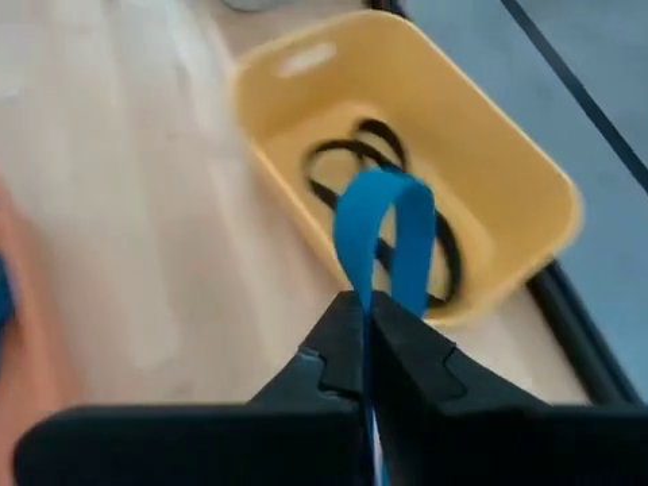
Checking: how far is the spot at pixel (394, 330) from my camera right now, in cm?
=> about 8.2 centimeters
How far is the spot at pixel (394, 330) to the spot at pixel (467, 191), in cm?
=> about 27.1 centimeters
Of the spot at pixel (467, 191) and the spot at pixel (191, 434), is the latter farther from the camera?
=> no
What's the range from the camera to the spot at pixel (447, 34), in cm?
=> about 163.2 centimeters
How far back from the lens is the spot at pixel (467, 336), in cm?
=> about 29.9 centimeters
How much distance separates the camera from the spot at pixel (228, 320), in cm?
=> about 28.2 centimeters
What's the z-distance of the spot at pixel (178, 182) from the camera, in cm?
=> about 31.8 centimeters
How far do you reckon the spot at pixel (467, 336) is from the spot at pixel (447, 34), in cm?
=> about 161.4 centimeters
